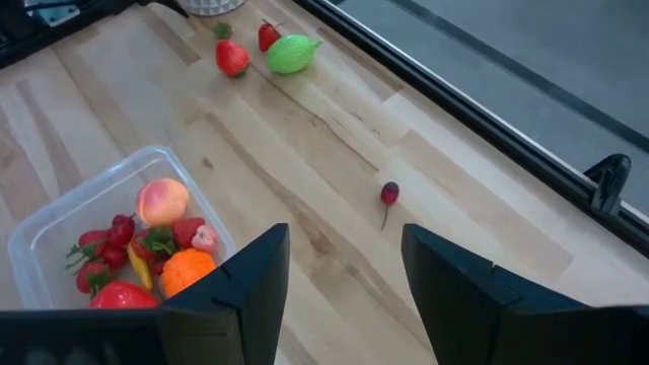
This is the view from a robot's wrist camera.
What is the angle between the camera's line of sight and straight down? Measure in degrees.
27
